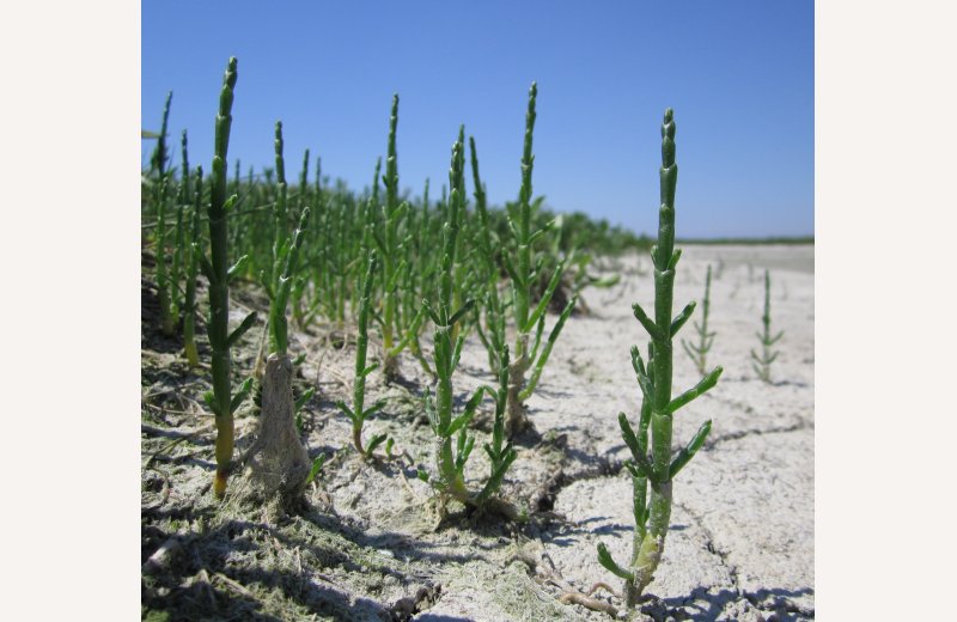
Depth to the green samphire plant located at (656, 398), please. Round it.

Maybe 26 cm.

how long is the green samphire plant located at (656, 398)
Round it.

It's 15 cm long.

